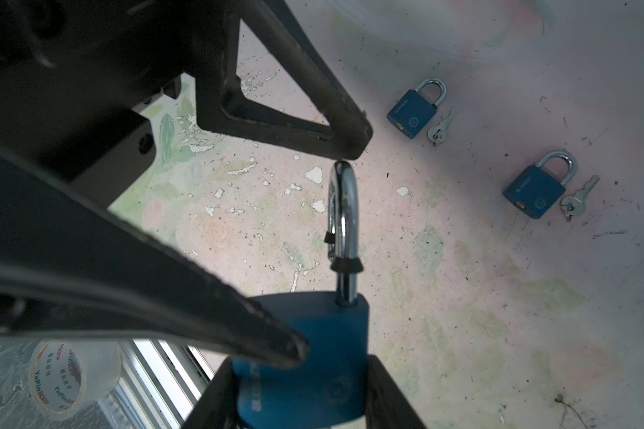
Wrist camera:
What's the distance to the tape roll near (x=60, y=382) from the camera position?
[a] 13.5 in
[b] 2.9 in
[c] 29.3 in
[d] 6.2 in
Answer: a
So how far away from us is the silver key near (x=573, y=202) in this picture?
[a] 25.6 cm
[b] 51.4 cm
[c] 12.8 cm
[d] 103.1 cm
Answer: a
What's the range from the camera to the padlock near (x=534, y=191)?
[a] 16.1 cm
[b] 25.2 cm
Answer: b
